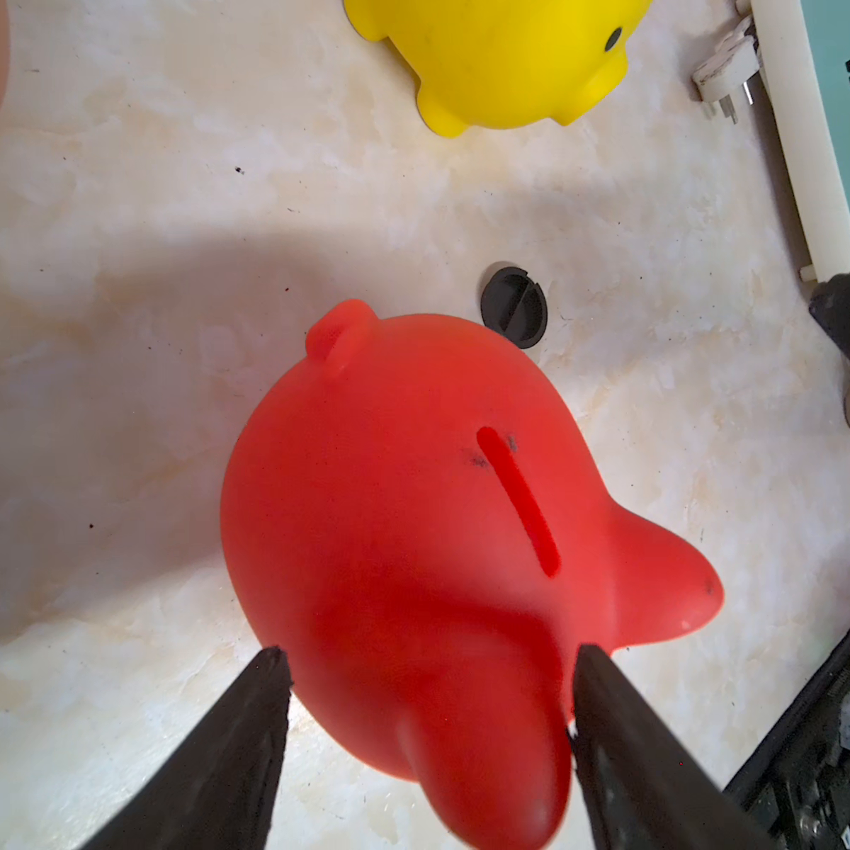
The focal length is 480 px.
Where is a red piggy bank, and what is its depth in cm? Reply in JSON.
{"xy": [434, 550], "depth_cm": 9.4}
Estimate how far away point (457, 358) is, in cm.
11.0
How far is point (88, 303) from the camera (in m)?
0.150
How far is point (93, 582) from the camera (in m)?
0.144
